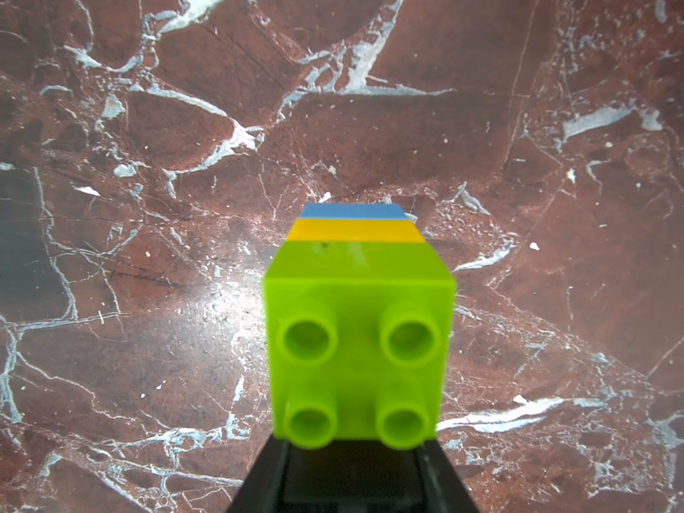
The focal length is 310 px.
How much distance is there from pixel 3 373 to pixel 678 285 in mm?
455

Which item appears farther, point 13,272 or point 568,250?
point 13,272

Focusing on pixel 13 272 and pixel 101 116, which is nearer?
pixel 101 116

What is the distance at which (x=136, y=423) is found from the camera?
23.9 centimetres

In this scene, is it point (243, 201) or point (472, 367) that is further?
point (472, 367)

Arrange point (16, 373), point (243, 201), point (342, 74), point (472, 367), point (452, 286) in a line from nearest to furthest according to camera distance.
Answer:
1. point (452, 286)
2. point (342, 74)
3. point (243, 201)
4. point (472, 367)
5. point (16, 373)

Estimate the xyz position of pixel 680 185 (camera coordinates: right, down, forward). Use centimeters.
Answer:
(18.5, -3.6, 16.2)

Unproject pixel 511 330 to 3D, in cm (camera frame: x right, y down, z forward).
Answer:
(10.8, 4.3, 19.4)

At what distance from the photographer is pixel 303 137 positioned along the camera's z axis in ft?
0.560

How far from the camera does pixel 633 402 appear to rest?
0.203 meters

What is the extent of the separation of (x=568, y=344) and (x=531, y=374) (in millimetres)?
29

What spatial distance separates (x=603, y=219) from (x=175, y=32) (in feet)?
0.825

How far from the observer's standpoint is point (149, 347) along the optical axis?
21.8 cm

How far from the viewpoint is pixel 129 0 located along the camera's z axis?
0.158 meters

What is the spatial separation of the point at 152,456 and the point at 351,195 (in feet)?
0.800

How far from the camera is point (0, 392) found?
0.786 feet

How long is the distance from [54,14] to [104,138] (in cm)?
5.9

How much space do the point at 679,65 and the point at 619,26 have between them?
36 mm

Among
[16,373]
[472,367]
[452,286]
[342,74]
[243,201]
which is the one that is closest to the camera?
[452,286]

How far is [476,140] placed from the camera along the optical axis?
16.4 centimetres

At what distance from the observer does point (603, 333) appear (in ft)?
0.625

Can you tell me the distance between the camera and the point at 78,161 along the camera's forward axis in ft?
0.605

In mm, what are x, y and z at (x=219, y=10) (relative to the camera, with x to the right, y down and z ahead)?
(-62, -116, 156)
